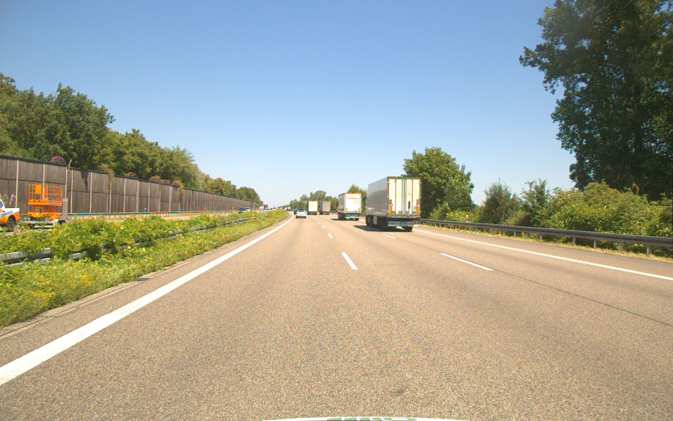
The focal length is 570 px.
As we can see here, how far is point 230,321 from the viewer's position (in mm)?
7747

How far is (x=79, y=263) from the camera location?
10.5 metres

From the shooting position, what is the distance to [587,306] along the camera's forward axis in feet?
30.5

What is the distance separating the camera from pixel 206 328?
23.6ft

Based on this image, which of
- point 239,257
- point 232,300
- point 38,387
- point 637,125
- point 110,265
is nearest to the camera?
point 38,387

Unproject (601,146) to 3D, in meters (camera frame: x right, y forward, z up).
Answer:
(25.10, 54.69, 5.63)

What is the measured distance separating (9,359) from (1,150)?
180 feet

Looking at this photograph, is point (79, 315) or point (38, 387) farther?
point (79, 315)

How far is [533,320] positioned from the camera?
8.02 meters

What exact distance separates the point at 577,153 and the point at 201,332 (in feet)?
211

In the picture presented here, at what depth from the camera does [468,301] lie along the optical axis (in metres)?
9.84

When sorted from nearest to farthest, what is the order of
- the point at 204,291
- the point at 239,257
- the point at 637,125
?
the point at 204,291 < the point at 239,257 < the point at 637,125

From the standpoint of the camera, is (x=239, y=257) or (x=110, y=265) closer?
(x=110, y=265)

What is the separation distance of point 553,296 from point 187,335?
6783 mm

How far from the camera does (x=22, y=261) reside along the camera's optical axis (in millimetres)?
10113

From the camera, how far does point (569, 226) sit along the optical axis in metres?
29.7

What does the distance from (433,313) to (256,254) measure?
452 inches

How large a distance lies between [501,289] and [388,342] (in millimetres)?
5283

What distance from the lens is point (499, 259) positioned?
18184 mm

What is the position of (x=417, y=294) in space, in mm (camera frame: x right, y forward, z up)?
(1371, 10301, -1522)

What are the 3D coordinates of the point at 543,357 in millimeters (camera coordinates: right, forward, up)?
(2140, 6002, -1518)

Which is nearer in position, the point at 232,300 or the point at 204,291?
the point at 232,300

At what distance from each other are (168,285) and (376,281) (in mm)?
4313
